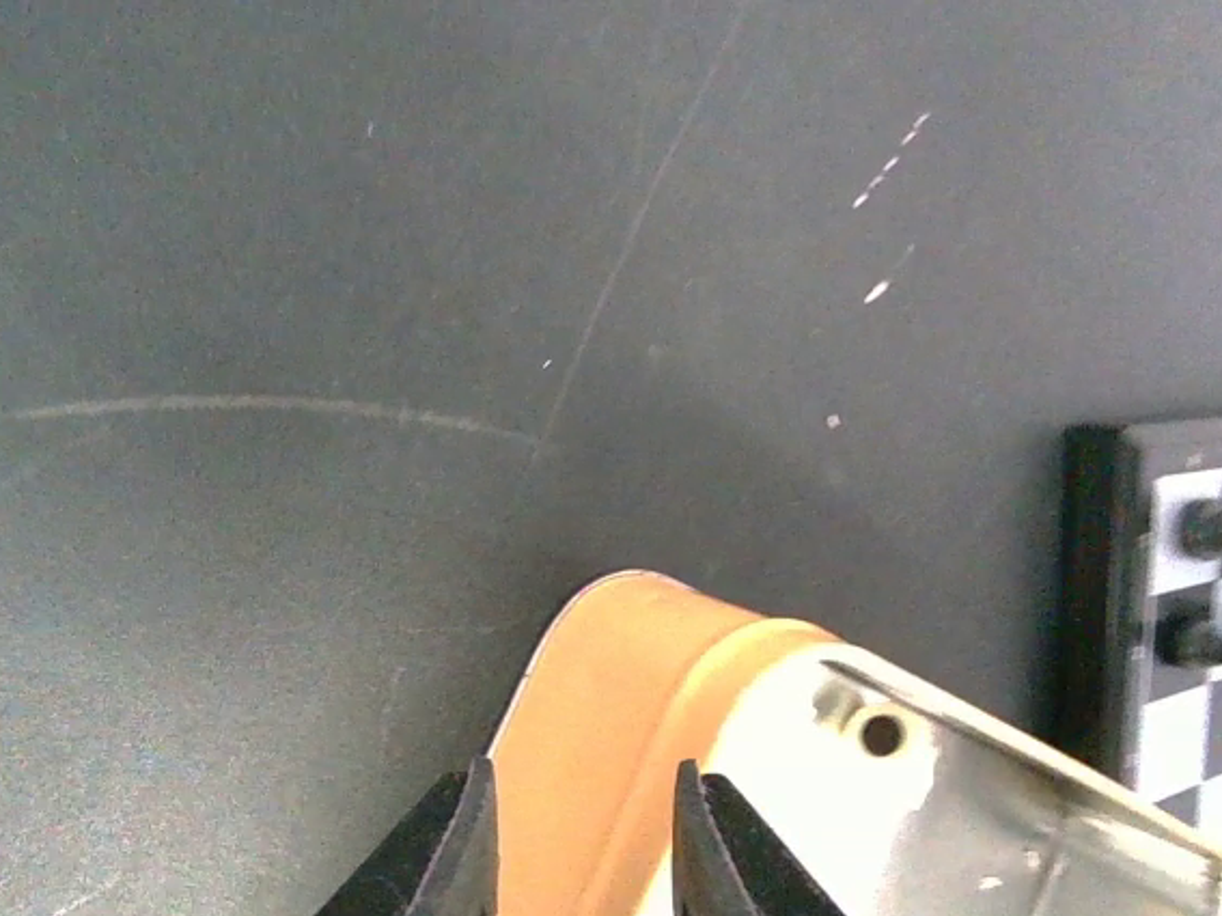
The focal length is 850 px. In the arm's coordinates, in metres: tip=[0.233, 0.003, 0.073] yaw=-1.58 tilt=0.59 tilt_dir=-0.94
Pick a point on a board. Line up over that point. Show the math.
Board: at (1167, 501)
Going straight down, the gripper lands at: (417, 669)
Error right in the picture ≈ 0.204 m
Error up in the picture ≈ 0.026 m
Picture right, in the arm's axes = (cos(yaw), sin(yaw)) = (cos(-1.58), sin(-1.58)) = (-0.009, -1.000)
Picture up, in the arm's axes = (-sin(yaw), cos(yaw)) = (1.000, -0.009)
Move = error right × picture right + error up × picture up = 0.204 × (-0.009, -1.000) + 0.026 × (1.000, -0.009) = (0.024, -0.204) m
Target = tip + move = (0.233, 0.003) + (0.024, -0.204) = (0.257, -0.201) m
Distance to move = √(0.024² + (-0.204)²) = 0.205 m
Lined up before the move (within 0.02 m)? 0.205 ≥ 0.02, so no
